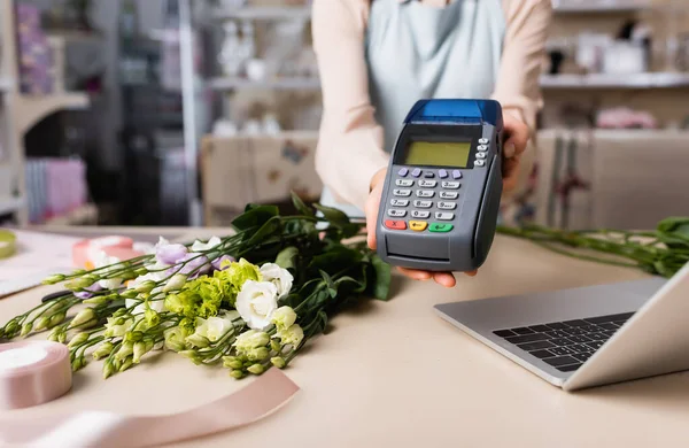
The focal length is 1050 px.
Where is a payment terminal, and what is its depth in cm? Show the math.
Location: (442, 186)
Edge pixels: (422, 269), (465, 101)
Apparent size = sqrt((465 - 422)^2 + (269 - 101)^2) = 173 px
Physical size: about 19.8 cm
Depth = focal length * physical size / apparent size = 1050 * 19.8 / 173 = 120.2 cm
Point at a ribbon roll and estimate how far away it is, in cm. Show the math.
Location: (105, 246)
Edge pixels: (72, 255), (133, 246)
Apparent size = sqrt((133 - 72)^2 + (255 - 246)^2) = 62 px
Physical size: about 8.6 cm
Depth = focal length * physical size / apparent size = 1050 * 8.6 / 62 = 145.6 cm
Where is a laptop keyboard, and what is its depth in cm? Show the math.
Location: (565, 339)
Edge pixels: (493, 332), (633, 314)
Apparent size = sqrt((633 - 493)^2 + (332 - 314)^2) = 141 px
Physical size: about 15.5 cm
Depth = focal length * physical size / apparent size = 1050 * 15.5 / 141 = 115.4 cm
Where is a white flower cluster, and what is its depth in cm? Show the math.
Location: (263, 296)
Edge pixels: (247, 324), (281, 268)
Apparent size = sqrt((281 - 247)^2 + (324 - 268)^2) = 66 px
Physical size: about 7.2 cm
Depth = focal length * physical size / apparent size = 1050 * 7.2 / 66 = 114.5 cm
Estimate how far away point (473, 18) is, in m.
1.90
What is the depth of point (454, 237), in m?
1.14
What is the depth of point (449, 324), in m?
1.24
